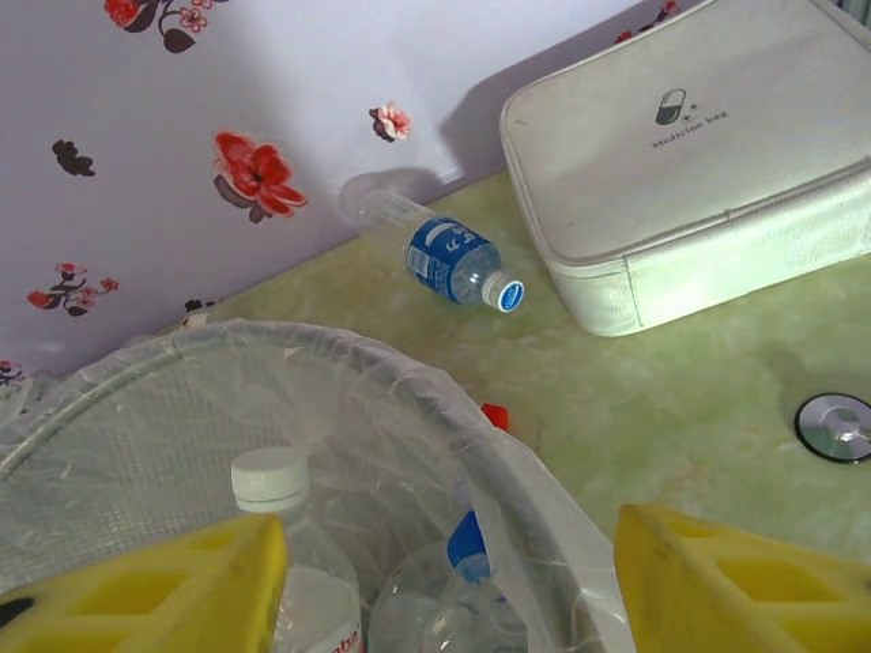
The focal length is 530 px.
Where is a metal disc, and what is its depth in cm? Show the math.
Pixel: (834, 426)
Edge pixels: (832, 393), (832, 461)
Apparent size = 461 - 393 = 68 px
True size ~ 4.4 cm
Distance = focal length * true size / apparent size = 530 * 4.4 / 68 = 34.3 cm
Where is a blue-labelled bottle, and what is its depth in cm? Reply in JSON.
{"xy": [456, 259], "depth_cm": 45.4}
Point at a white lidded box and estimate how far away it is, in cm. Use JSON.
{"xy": [694, 150], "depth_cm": 36.6}
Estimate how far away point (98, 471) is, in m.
0.216
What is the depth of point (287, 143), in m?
0.545
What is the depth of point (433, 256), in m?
0.469
